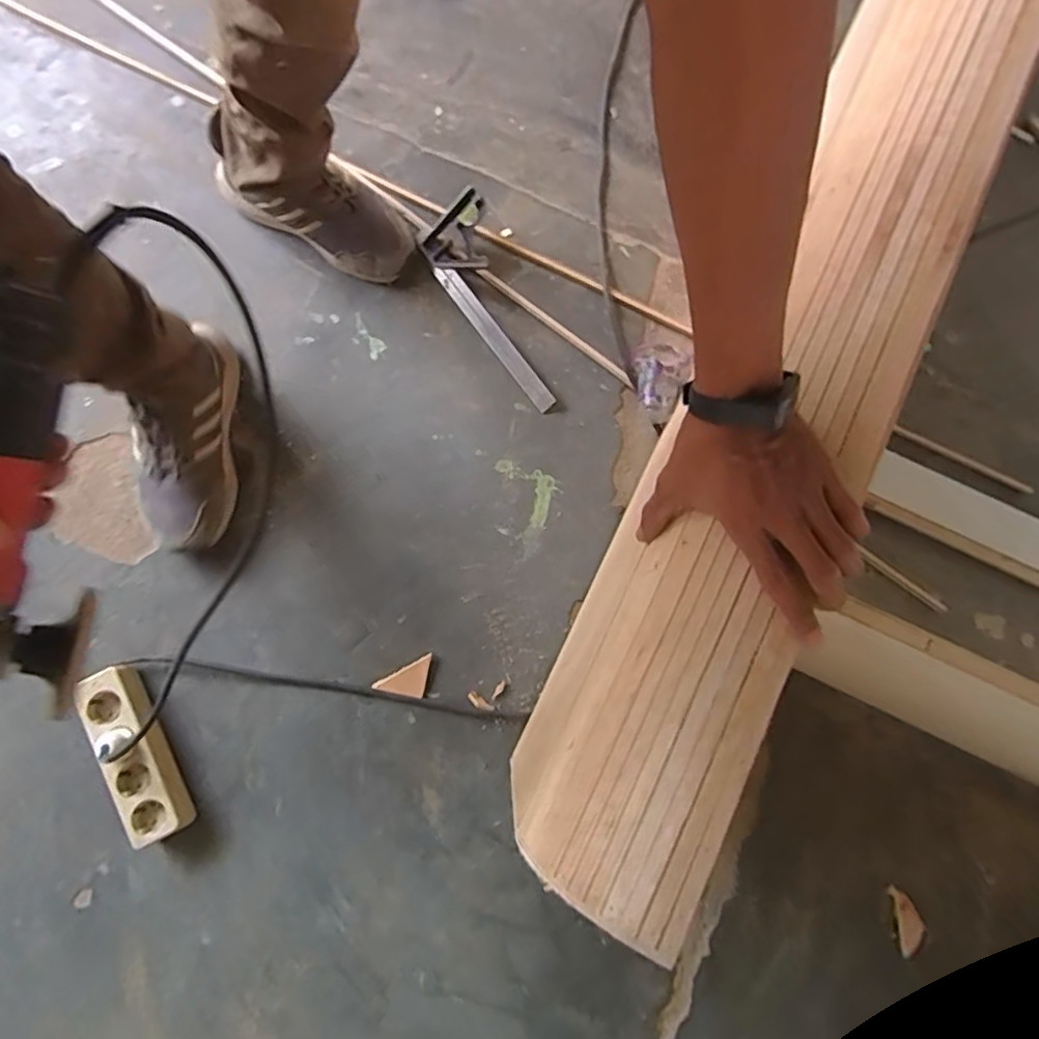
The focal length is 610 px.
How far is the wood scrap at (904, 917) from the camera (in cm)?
70.9
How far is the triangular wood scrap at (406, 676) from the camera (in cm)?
73.9
